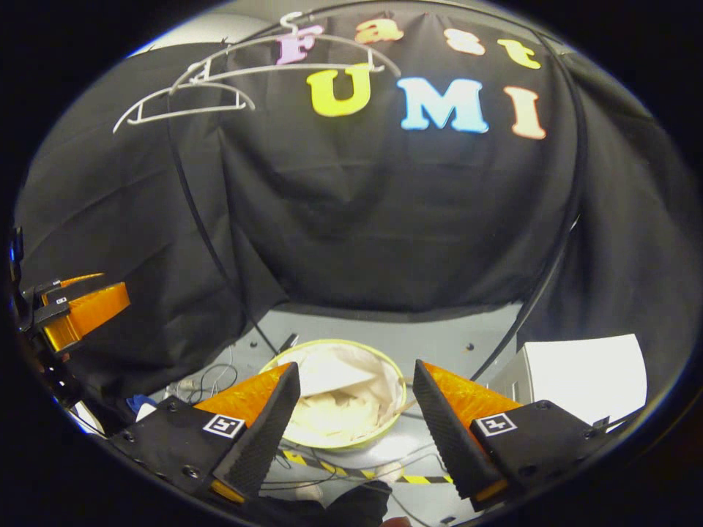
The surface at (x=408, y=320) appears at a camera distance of 1124 mm.
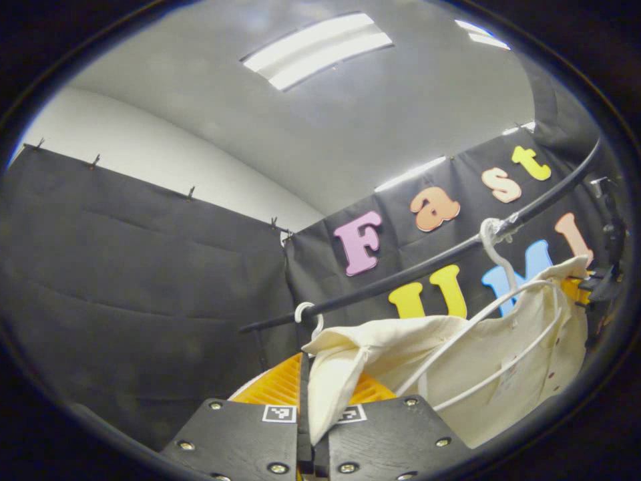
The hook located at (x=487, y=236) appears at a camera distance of 184 mm.
